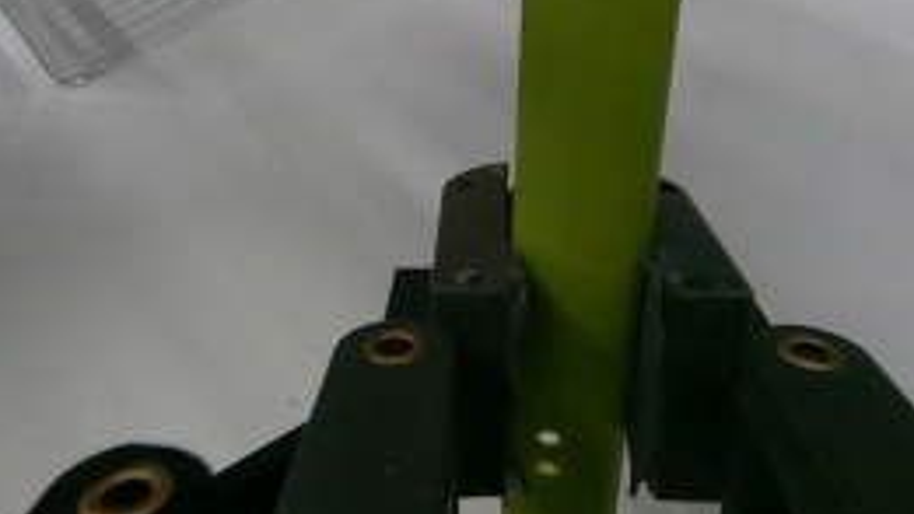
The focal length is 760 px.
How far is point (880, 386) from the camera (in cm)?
6.3
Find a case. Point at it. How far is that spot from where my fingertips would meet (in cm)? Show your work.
Where the fingertips would meet: at (543, 215), depth ≈ 11.2 cm
Case: at (607, 15), depth ≈ 7.3 cm
Ahead = object depth - fingertip depth = 7.3 - 11.2 = -3.9 cm
Right of the fingertips ≈ 0.3 cm
Down from the fingertips ≈ -2.1 cm
Distance = √(ahead² + right² + down²) = √((-3.9)² + 0.3² + (-2.1)²) = 4.4 cm
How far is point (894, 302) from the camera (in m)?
0.17
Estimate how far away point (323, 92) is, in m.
0.25
